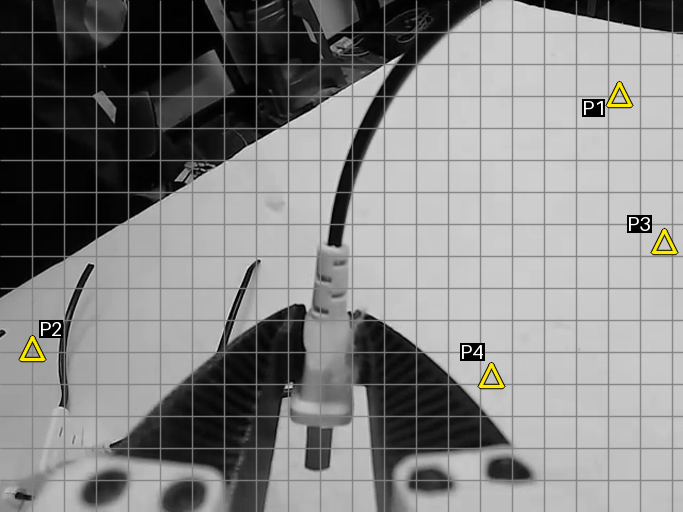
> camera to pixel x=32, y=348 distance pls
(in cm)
Maybe 41.3 cm.
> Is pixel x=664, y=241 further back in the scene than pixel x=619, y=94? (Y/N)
N
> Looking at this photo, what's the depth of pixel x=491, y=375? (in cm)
That's 26.8 cm.
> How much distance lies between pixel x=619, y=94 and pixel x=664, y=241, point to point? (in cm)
14.5 cm
